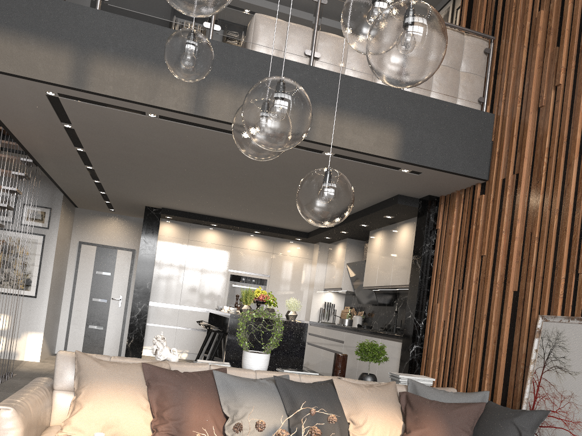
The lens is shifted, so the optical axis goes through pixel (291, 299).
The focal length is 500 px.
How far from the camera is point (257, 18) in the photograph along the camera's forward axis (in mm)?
3984

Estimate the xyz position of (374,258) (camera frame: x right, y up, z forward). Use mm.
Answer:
(1140, 553, 6813)

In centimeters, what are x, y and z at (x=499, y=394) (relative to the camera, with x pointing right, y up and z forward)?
(165, -76, 394)

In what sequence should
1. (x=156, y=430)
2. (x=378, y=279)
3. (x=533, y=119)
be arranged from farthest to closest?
(x=378, y=279) → (x=533, y=119) → (x=156, y=430)

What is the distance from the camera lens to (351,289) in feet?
26.1

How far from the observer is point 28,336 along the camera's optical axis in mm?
7674

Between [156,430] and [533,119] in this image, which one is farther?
[533,119]

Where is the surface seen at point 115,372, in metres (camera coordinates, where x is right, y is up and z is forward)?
(-1.06, -0.44, 3.00)

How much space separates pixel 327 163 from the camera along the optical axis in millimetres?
4551

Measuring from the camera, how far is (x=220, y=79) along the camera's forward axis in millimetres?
3830

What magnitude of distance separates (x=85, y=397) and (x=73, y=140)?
306 centimetres

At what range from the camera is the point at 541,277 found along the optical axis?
368cm

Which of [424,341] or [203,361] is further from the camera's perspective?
[424,341]

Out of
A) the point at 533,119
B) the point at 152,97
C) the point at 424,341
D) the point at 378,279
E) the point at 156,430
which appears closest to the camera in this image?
the point at 156,430

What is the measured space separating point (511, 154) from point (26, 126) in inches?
170

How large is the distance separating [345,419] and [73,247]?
7.28 m

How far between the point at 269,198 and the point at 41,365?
14.0 feet

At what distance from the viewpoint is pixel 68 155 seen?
17.8 feet

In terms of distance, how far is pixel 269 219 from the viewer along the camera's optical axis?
7719 mm

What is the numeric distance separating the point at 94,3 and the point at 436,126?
684cm

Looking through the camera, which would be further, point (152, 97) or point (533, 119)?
point (533, 119)

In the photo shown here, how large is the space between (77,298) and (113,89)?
6090mm

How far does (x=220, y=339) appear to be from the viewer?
5.74 meters
